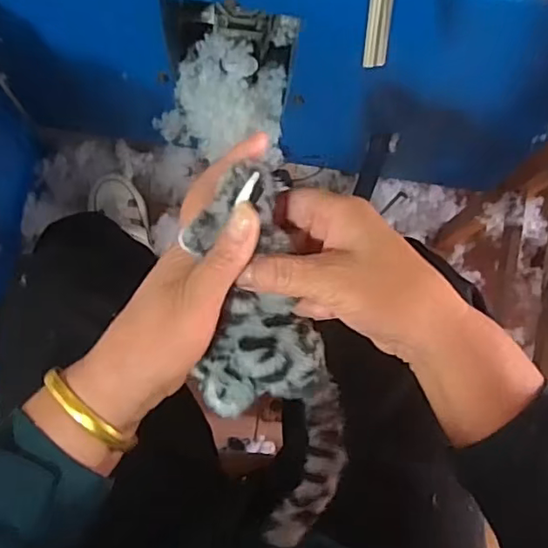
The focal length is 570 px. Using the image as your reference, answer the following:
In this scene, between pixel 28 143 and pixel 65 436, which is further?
pixel 28 143

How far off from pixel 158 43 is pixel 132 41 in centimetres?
3.3

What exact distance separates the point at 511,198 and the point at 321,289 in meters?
0.59

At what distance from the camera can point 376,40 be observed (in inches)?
12.12

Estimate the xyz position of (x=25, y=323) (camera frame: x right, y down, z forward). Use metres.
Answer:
(-0.219, 0.046, 0.495)

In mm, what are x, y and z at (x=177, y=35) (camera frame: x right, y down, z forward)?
(-123, -297, 752)

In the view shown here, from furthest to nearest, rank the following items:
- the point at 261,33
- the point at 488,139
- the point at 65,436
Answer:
the point at 488,139 > the point at 261,33 > the point at 65,436

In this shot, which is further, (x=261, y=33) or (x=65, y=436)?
(x=261, y=33)

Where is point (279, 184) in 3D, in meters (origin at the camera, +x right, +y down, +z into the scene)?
(0.003, -0.051, 0.344)

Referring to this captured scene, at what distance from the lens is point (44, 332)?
18.75 inches

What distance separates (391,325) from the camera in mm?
292

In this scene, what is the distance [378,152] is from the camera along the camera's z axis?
0.85 m

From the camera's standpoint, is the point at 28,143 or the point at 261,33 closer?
the point at 261,33

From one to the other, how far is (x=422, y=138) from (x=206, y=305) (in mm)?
727

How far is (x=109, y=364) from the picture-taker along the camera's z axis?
0.29m

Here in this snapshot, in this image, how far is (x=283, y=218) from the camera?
0.33 m

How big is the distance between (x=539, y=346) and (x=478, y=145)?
43.1cm

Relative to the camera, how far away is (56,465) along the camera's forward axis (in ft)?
0.92

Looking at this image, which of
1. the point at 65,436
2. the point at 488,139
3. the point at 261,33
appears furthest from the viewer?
the point at 488,139

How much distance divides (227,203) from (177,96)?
0.55m

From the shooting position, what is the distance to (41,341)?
18.71 inches

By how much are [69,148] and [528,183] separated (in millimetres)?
704

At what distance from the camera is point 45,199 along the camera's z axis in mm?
971
